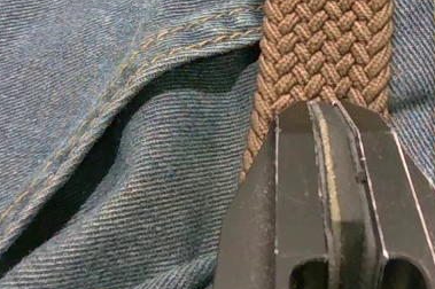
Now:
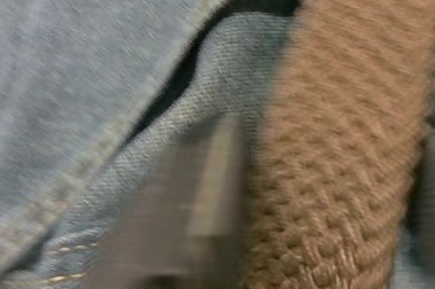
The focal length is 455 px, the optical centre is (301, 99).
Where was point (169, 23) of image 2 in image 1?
[69, 98]
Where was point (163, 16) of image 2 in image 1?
[62, 92]
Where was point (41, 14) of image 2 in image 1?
out of view
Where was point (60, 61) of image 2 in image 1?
out of view
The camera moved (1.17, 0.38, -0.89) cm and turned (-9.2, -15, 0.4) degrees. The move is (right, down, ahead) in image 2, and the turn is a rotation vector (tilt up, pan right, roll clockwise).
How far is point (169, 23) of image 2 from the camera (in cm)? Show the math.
In image 1: (69, 98)
Lens distortion: small
With the camera's turn undone = (69, 98) rotated by (9.2, 15, -0.4) degrees = (202, 28)
Shift in x = 202 − 169 = 33 px
Pixels from centre = 202 − 301 = -99 px
Depth = (focal length × move right − pixels from centre × move ahead) ÷ shift = (455 × 1.17 − (-99) × (-0.89)) ÷ 33 = (532.35 − 88.11) ÷ 33 = 444.24 ÷ 33 = 13.5 cm
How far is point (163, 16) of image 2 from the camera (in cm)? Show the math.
In image 1: (62, 92)
Lens distortion: small
With the camera's turn undone = (62, 92) rotated by (9.2, 15, -0.4) degrees = (196, 23)
Shift in x = 196 − 163 = 33 px
Pixels from centre = 196 − 301 = -105 px
Depth = (focal length × move right − pixels from centre × move ahead) ÷ shift = (455 × 1.17 − (-105) × (-0.89)) ÷ 33 = (532.35 − 93.45) ÷ 33 = 438.9 ÷ 33 = 13.3 cm
